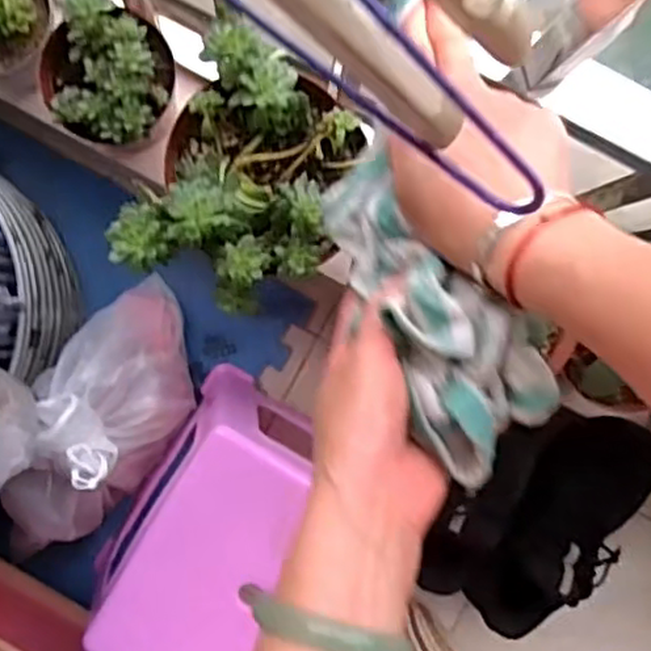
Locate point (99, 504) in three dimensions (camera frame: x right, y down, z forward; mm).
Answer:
(-226, 179, 756)

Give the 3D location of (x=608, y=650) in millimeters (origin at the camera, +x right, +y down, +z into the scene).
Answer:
(321, 371, 912)

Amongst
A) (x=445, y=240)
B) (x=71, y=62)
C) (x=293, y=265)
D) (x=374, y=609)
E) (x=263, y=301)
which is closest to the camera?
(x=374, y=609)

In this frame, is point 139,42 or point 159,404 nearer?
point 139,42

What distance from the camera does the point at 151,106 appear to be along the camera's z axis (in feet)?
2.155

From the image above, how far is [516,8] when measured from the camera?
0.810 ft

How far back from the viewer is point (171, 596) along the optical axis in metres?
0.656

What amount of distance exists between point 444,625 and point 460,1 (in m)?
0.792

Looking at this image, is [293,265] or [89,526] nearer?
[293,265]

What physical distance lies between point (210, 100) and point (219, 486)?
31.9 cm

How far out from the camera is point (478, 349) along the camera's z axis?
35.9 centimetres

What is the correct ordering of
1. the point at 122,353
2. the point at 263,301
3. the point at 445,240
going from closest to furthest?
the point at 445,240
the point at 122,353
the point at 263,301

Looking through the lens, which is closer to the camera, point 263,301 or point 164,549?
point 164,549

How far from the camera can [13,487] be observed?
2.362 feet

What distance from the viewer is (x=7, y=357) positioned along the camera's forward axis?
679 millimetres

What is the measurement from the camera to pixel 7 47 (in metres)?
0.702

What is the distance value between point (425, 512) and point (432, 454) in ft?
0.088

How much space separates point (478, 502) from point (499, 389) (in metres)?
0.445

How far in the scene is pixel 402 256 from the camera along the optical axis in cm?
39.9

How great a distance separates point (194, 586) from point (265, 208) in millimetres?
328

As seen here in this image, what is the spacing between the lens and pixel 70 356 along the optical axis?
0.737 meters

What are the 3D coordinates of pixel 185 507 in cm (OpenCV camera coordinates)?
(-12.2, 15.8, 66.3)

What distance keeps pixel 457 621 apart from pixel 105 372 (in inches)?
19.61
